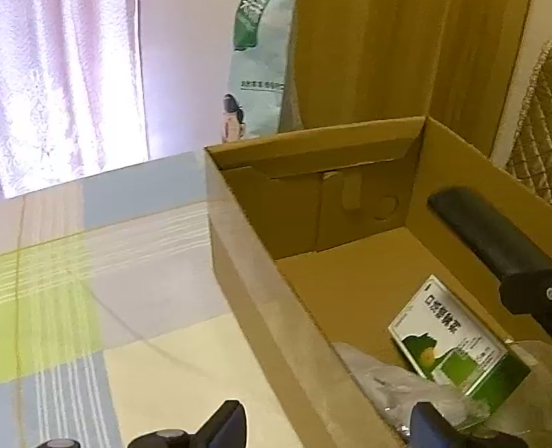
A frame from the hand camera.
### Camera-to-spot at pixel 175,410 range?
13.2 in.

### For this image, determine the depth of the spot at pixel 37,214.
20.8 in.

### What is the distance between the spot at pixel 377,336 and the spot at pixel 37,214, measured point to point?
15.5 in.

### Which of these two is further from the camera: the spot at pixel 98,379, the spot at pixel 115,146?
The spot at pixel 115,146.

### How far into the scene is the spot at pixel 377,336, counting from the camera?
15.5 in.

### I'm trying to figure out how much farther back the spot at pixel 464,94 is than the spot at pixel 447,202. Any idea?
22.0 in.

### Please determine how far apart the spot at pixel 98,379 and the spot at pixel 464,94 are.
29.1 in.

